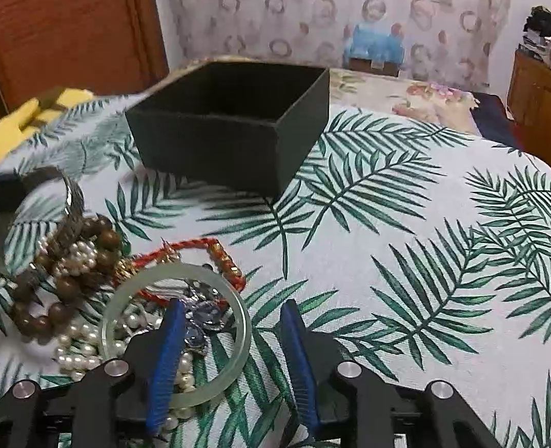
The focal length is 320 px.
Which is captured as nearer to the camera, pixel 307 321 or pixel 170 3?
pixel 307 321

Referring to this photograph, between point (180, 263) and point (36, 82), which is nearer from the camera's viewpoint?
point (180, 263)

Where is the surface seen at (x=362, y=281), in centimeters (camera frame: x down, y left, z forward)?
(3.1, -4.8, 16.5)

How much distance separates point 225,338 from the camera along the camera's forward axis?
0.145 meters

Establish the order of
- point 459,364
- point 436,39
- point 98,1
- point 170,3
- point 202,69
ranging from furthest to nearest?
point 170,3 > point 436,39 > point 98,1 > point 202,69 > point 459,364

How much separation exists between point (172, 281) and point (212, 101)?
0.707 ft

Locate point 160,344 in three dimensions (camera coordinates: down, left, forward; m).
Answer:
(0.035, 0.033, 0.083)

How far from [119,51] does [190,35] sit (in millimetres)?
1149

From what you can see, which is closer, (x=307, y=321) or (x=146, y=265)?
(x=307, y=321)

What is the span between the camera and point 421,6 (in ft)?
4.757

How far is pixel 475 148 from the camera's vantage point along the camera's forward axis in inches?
10.24

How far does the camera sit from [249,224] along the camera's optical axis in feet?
0.654

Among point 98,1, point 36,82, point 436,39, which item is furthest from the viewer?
point 436,39

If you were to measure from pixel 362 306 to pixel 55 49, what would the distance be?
45.13 inches

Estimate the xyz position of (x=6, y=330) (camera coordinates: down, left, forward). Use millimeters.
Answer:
(69, 168, 137)

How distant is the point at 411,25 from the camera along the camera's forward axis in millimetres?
1563

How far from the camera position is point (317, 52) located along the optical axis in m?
1.871

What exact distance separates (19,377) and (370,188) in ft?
0.849

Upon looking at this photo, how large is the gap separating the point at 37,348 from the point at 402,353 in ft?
0.645

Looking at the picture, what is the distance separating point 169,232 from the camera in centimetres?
19.8

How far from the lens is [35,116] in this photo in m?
0.561

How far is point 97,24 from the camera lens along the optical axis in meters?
0.884

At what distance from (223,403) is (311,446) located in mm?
43
